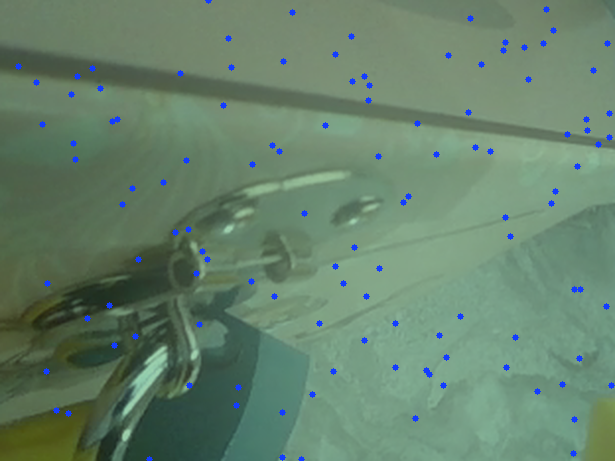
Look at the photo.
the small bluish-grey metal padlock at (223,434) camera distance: 0.07m.
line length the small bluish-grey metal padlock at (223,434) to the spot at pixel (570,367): 0.22m.
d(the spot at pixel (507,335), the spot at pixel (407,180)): 0.19m.
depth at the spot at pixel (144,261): 0.06m.
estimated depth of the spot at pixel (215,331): 0.07m.
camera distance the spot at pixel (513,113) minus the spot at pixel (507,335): -0.16m.
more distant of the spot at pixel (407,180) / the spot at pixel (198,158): The spot at pixel (407,180).
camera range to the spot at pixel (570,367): 0.27m.
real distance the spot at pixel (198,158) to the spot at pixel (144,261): 0.02m.
